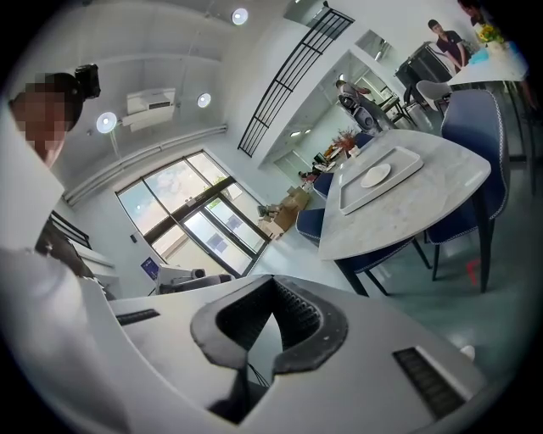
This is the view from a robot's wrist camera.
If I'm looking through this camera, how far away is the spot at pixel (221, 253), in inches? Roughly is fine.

Roughly 143 inches

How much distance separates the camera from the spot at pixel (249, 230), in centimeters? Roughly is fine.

Roughly 438 centimeters

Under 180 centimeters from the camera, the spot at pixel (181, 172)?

No

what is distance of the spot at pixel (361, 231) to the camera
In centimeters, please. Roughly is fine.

Roughly 38 centimeters

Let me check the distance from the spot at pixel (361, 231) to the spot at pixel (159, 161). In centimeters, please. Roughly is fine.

Roughly 531 centimeters

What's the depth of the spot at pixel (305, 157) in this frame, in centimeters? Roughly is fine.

Roughly 657 centimeters

